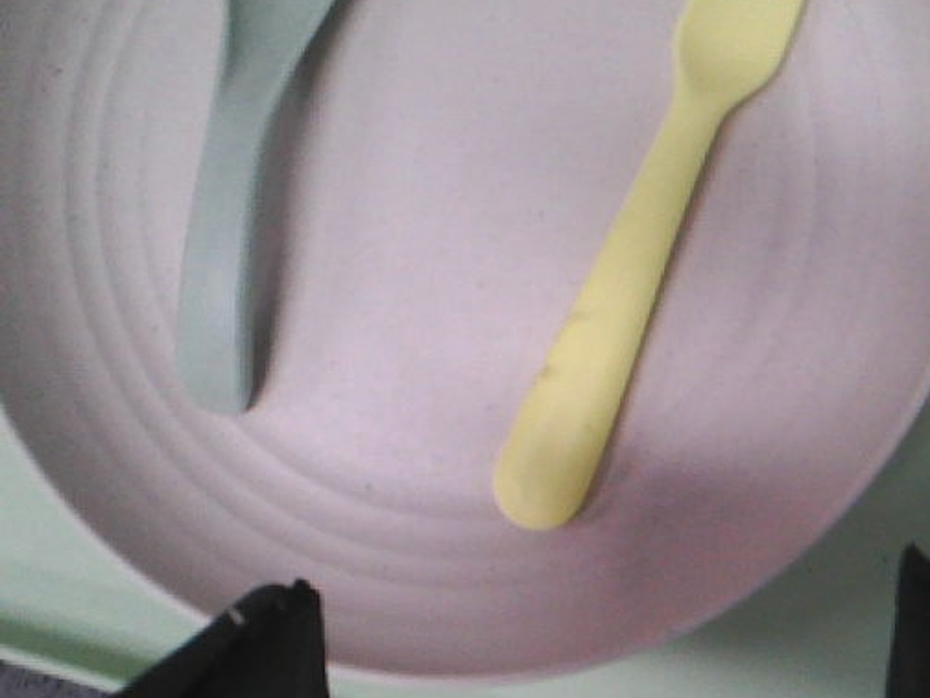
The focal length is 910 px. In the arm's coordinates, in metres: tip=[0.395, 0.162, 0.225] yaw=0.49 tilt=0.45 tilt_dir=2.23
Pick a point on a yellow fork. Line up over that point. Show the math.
Yellow fork: pixel (735, 28)
Going straight down, the gripper lands at: (635, 573)
Gap right in the image ≈ 0.027 m
Gap up in the image ≈ 0.125 m
Image right, in the arm's axes = (cos(yaw), sin(yaw)) = (cos(0.49), sin(0.49)) = (0.882, 0.471)
Image up, in the arm's axes = (-sin(yaw), cos(yaw)) = (-0.471, 0.882)
Move = gap right * image right + gap up * image up = 0.027 * (0.882, 0.471) + 0.125 * (-0.471, 0.882) = (-0.035, 0.123) m
Target = tip + move = (0.395, 0.162) + (-0.035, 0.123) = (0.360, 0.285) m
Distance to move = sqrt((-0.035)^2 + 0.123^2) = 0.128 m
Already lined up (within 0.02 m)? 0.128 >= 0.02, so no
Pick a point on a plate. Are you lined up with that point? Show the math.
Plate: pixel (469, 122)
Going straight down, the gripper lands at: (635, 573)
Gap right in the image ≈ -0.037 m
Gap up in the image ≈ 0.107 m
Image right, in the arm's axes = (cos(yaw), sin(yaw)) = (cos(0.49), sin(0.49)) = (0.882, 0.471)
Image up, in the arm's axes = (-sin(yaw), cos(yaw)) = (-0.471, 0.882)
Move = gap right * image right + gap up * image up = -0.037 * (0.882, 0.471) + 0.107 * (-0.471, 0.882) = (-0.083, 0.077) m
Target = tip + move = (0.395, 0.162) + (-0.083, 0.077) = (0.312, 0.239) m
Distance to move = sqrt((-0.083)^2 + 0.077^2) = 0.113 m
Lined up (within 0.02 m)? 0.113 >= 0.02, so no
